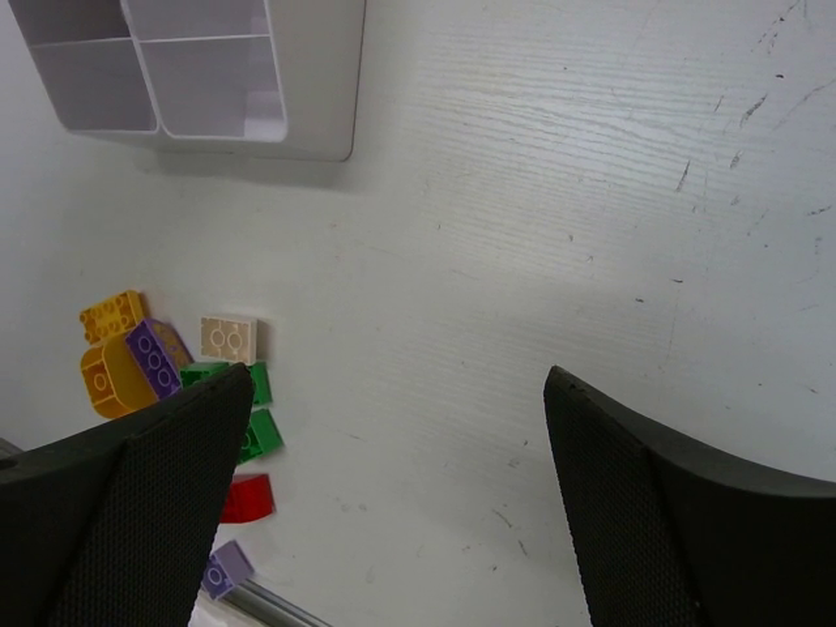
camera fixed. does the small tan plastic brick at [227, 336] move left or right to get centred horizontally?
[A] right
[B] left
[A] right
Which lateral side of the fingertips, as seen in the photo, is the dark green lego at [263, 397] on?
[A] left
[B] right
[A] left
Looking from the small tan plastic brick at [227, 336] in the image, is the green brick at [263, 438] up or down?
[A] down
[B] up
[A] down
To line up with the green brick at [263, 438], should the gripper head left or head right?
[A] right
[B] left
[B] left
